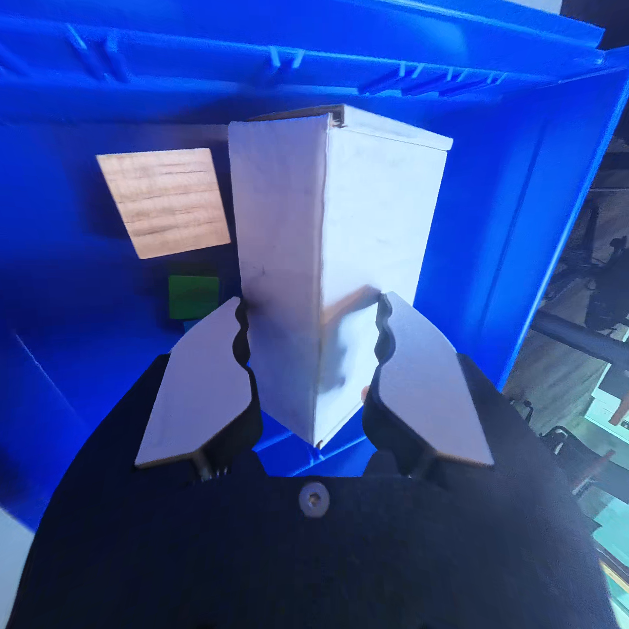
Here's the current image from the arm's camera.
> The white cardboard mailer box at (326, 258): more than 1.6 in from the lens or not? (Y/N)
Y.
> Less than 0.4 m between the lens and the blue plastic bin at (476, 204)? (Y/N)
Y.
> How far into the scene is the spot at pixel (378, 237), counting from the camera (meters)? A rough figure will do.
Close to 0.12 m.
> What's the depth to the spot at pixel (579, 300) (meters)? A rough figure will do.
About 2.03 m from the camera.
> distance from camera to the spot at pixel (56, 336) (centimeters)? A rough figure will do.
About 14 cm.
